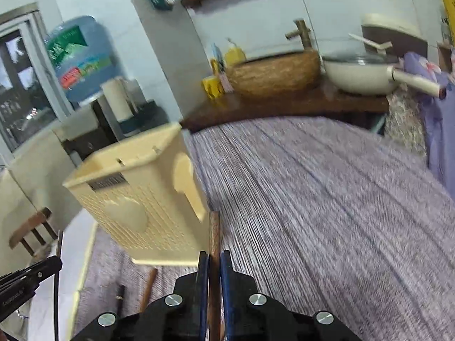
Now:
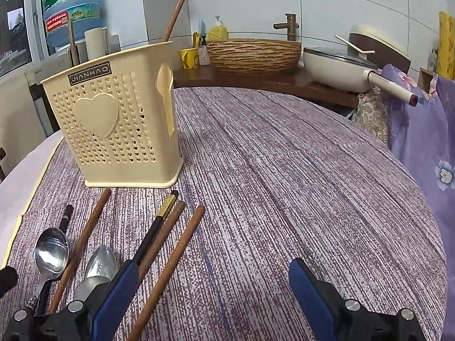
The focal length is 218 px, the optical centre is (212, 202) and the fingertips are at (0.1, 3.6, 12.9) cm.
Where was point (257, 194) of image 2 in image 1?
[293, 266]
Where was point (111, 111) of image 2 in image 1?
[138, 212]
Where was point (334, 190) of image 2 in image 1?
[370, 246]
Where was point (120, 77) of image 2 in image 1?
[137, 186]
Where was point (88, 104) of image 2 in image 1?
[114, 206]
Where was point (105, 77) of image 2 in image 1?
[123, 186]
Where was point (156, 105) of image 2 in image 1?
[178, 204]
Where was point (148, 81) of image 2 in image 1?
[165, 187]
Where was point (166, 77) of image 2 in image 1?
[185, 166]
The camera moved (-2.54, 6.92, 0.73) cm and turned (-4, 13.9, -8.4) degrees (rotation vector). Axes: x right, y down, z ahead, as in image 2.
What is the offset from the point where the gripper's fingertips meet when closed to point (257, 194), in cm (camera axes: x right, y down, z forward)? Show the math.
Same point in image 1: (293, 266)
Lens distortion: too large to triangulate
Estimated depth: about 22.4 cm
Right of the camera = (x - centre x) * depth / focal length = (257 - 212) * 22.4 / 218 = 4.6 cm
Down from the camera = (y - centre y) * depth / focal length = (194 - 202) * 22.4 / 218 = -0.8 cm
Offset = (right, down, depth) - fingertips = (4.6, -0.8, 22.4) - (0.1, 3.6, 12.9) = (4.5, -4.4, 9.5) cm
Would closing now pinch that exact spot? no
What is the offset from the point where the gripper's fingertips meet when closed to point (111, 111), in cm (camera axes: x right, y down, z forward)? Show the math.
Same point in image 1: (138, 212)
Lens distortion: too large to triangulate
Estimated depth: about 17.9 cm
Right of the camera: about -9.6 cm
Down from the camera: about -8.7 cm
Offset = (right, down, depth) - fingertips = (-9.6, -8.7, 17.9) - (0.1, 3.6, 12.9) = (-9.7, -12.3, 5.0) cm
Would closing now pinch that exact spot? no
